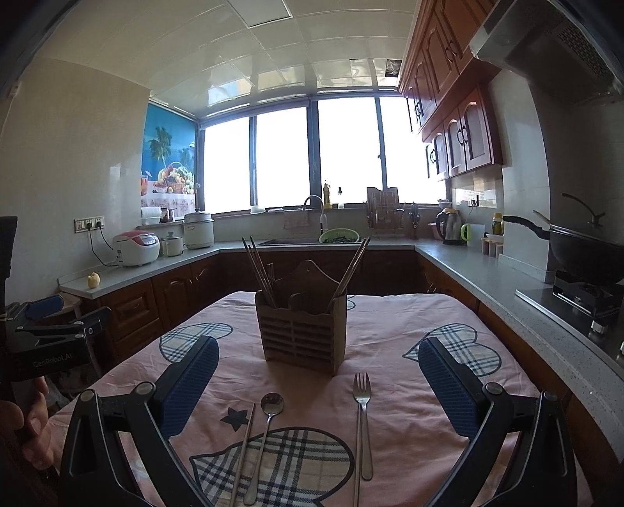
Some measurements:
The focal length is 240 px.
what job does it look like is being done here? Looks like sorting the loose utensils on the table into the holder.
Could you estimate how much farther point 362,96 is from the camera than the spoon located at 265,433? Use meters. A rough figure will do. 1.7
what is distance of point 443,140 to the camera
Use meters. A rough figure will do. 1.4
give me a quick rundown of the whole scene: It's a kitchen with wooden cabinets, grey counters along the walls and bright windows at the back. In front is a table with a pink cloth, holding a slatted utensil holder and some loose cutlery. Two gripper jaws reach in from the bottom, and a hand and another device show at the left edge.
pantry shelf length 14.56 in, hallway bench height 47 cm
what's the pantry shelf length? 14.56 in
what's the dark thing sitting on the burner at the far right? a black wok
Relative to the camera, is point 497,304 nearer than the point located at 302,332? No.
